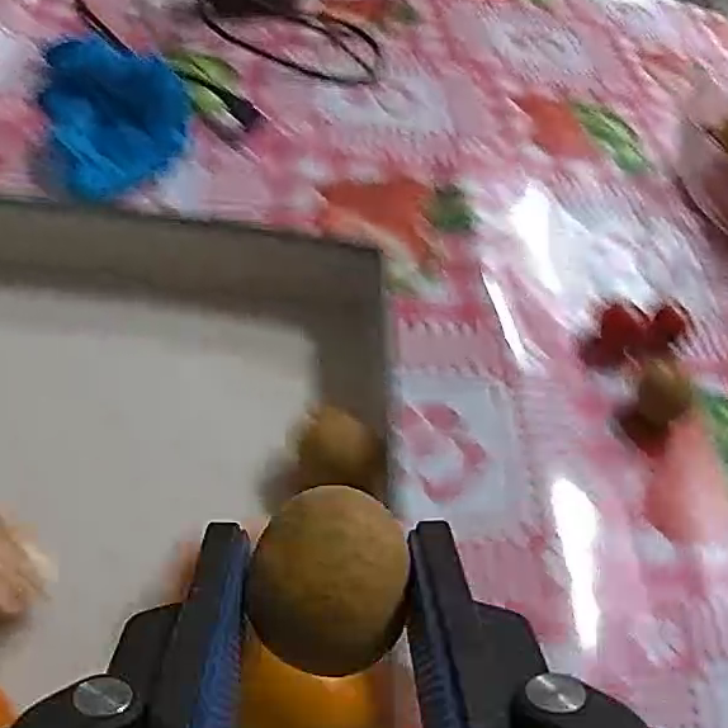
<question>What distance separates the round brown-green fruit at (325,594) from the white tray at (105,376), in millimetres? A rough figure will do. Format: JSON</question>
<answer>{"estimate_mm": 190}</answer>
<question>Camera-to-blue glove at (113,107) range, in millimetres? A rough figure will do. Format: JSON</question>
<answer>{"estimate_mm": 373}</answer>
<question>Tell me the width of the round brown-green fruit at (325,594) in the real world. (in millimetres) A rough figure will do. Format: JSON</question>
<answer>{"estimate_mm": 21}</answer>
